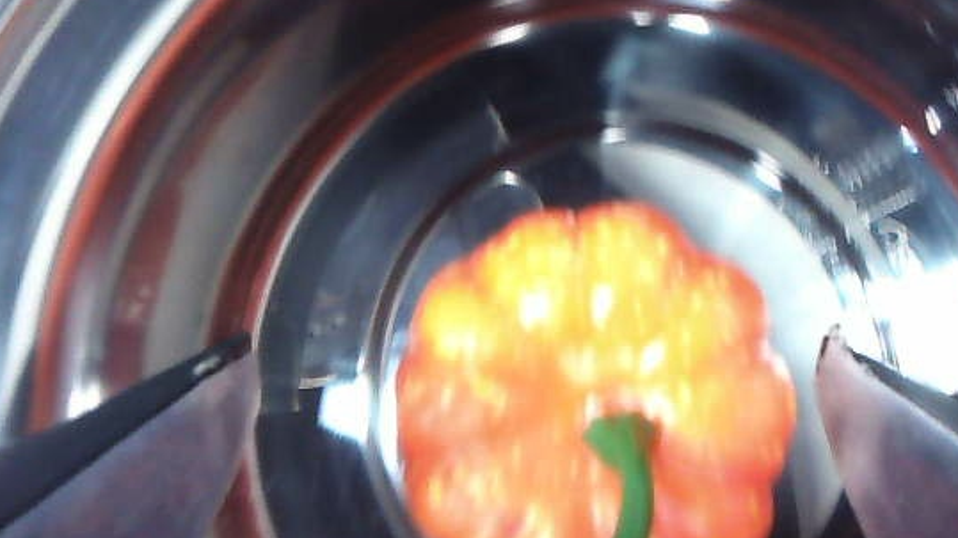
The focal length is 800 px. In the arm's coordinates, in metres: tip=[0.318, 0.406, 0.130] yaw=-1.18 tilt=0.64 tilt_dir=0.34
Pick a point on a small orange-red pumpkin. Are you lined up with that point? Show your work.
Small orange-red pumpkin: pixel (596, 403)
Going straight down, the gripper lands at: (538, 358)
Gap right in the image ≈ 0.010 m
Gap up in the image ≈ -0.007 m
Image right, in the arm's axes = (cos(yaw), sin(yaw)) = (cos(-1.18), sin(-1.18)) = (0.381, -0.925)
Image up, in the arm's axes = (-sin(yaw), cos(yaw)) = (0.925, 0.381)
Move = gap right * image right + gap up * image up = 0.010 * (0.381, -0.925) + (-0.007) * (0.925, 0.381) = (-0.003, -0.012) m
Target = tip + move = (0.318, 0.406) + (-0.003, -0.012) = (0.315, 0.394) m
Distance to move = sqrt((-0.003)^2 + (-0.012)^2) = 0.012 m
Lined up (within 0.02 m)? 0.012 < 0.02, so yes
